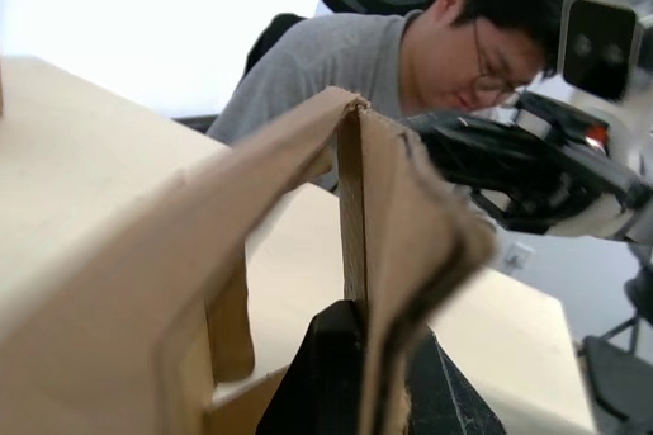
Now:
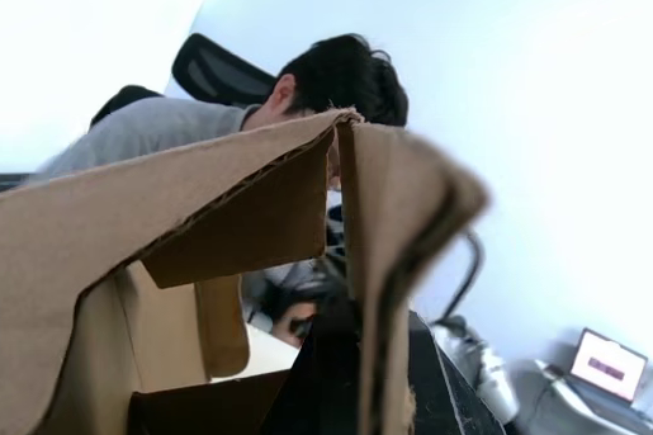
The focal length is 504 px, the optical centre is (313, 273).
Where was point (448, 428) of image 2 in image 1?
on the gripper
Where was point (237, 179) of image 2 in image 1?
on the gripper
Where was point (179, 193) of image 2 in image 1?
moved
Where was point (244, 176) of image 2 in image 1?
on the gripper
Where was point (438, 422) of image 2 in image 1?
on the gripper
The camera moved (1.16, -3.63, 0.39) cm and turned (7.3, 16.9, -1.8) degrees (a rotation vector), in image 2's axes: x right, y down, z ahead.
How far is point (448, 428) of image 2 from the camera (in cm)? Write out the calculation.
Match in image 1: it moves with the camera, so can't triangulate
Depth ≈ 6.3 cm
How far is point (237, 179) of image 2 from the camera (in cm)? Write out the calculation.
Match in image 1: it moves with the camera, so can't triangulate
Depth ≈ 6.2 cm
